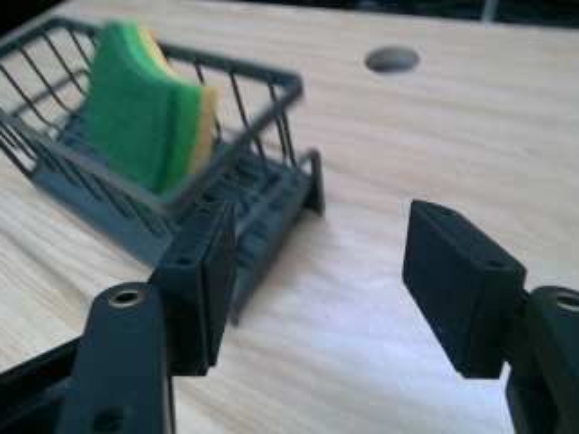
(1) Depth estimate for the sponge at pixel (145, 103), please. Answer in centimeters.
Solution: 19.0 cm
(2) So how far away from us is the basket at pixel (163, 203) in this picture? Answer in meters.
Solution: 0.151 m
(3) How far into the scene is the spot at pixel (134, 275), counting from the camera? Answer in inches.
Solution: 9.9 in
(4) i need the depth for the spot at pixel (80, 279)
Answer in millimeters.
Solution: 257 mm
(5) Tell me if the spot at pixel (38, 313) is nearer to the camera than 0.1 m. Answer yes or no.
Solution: No
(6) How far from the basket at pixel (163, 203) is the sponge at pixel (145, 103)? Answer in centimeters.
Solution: 6.6 cm
